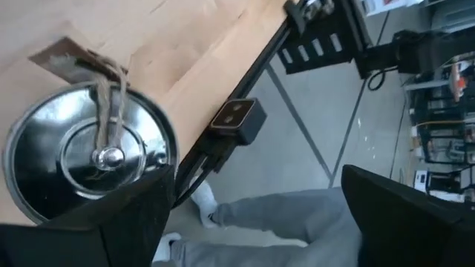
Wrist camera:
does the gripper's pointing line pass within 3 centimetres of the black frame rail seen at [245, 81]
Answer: Yep
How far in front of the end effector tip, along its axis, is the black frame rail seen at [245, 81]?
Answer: Roughly 23.0 centimetres
